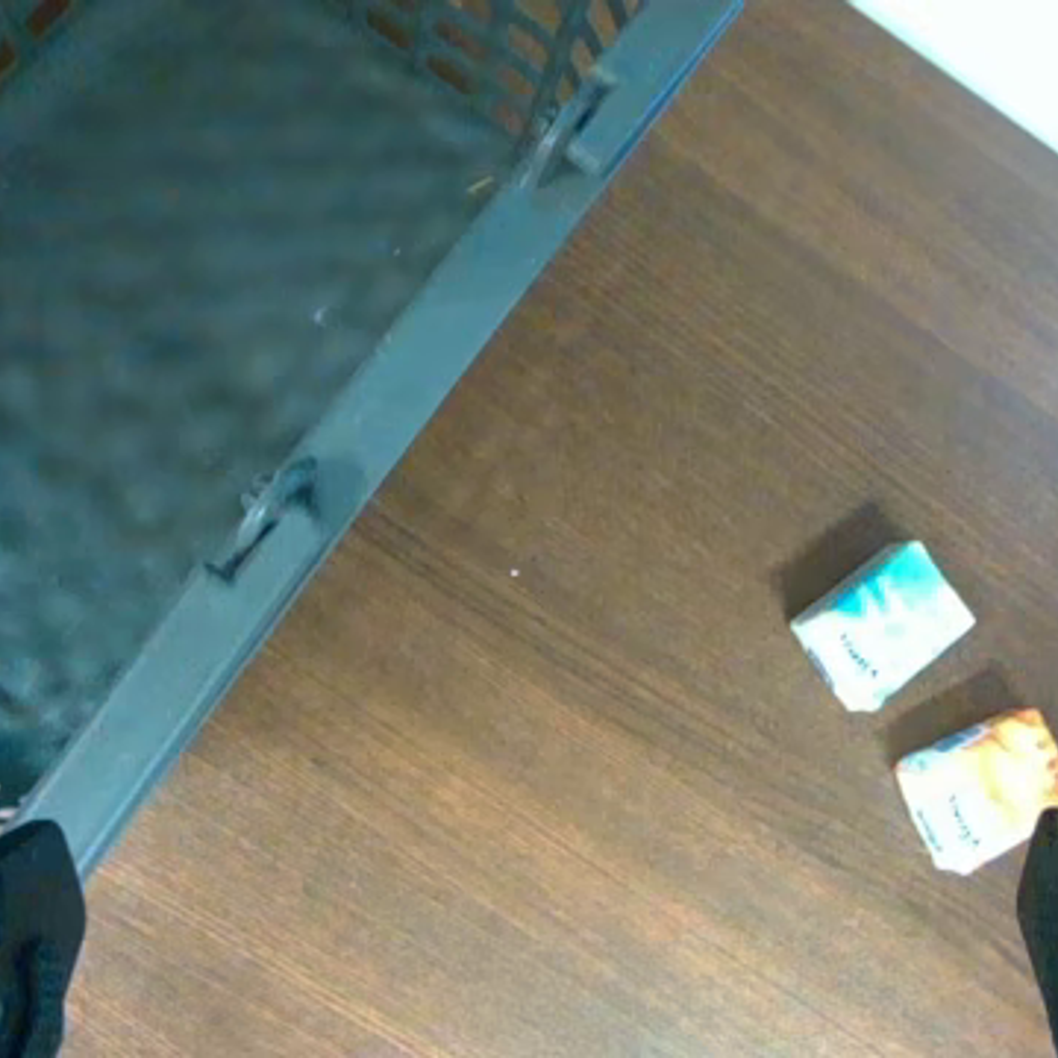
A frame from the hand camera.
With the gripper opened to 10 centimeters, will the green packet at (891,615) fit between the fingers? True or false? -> true
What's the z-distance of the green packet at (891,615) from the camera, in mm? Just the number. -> 461
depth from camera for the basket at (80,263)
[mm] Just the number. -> 424
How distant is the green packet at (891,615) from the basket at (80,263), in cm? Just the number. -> 41
